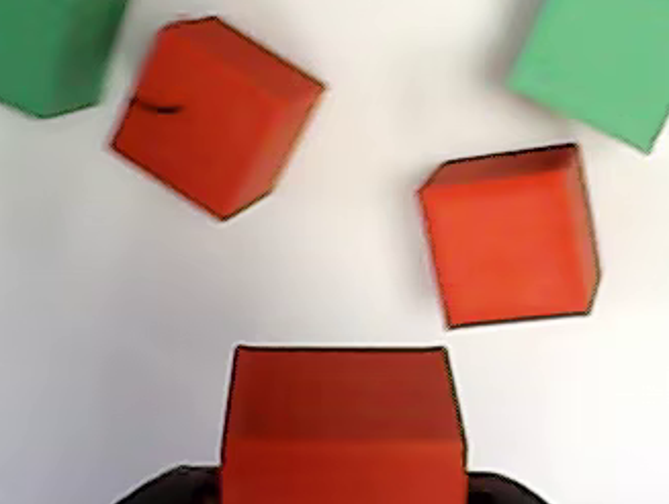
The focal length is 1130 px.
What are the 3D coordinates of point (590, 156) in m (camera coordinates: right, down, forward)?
(0.041, -0.015, 0.177)

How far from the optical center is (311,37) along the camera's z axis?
0.607 feet

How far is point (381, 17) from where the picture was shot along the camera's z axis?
181 mm

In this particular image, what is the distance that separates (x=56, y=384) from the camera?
0.218 meters

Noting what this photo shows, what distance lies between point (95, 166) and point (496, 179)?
0.253 feet

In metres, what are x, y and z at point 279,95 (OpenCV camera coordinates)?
(-0.008, -0.024, 0.172)

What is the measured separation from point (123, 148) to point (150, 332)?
0.145 ft

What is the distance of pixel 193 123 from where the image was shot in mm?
174

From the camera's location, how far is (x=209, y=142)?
6.87 inches

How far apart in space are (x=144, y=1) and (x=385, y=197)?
0.180ft

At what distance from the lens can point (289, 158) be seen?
0.621ft

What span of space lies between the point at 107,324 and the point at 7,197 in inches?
1.25

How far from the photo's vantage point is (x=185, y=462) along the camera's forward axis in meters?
0.213

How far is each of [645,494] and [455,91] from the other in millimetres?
77

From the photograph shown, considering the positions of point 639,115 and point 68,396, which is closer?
point 639,115

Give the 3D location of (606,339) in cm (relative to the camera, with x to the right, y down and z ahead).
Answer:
(4.5, 1.4, 18.3)

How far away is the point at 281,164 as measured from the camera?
186 mm

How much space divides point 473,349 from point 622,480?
0.035m

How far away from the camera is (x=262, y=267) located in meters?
0.198
